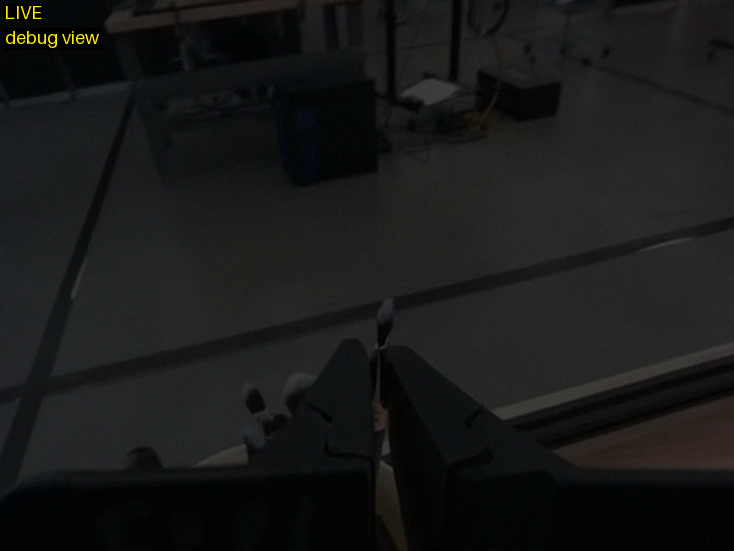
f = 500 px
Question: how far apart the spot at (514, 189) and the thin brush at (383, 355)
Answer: 2.43 m

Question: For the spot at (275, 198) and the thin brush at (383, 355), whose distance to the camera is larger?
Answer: the spot at (275, 198)

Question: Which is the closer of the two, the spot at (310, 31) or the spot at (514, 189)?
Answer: the spot at (514, 189)

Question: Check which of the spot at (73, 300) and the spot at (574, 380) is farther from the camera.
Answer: the spot at (73, 300)

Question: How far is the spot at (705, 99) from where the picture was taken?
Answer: 3.13 m

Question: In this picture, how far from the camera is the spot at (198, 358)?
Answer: 1.59 m

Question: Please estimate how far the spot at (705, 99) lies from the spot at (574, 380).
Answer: 2.61 m

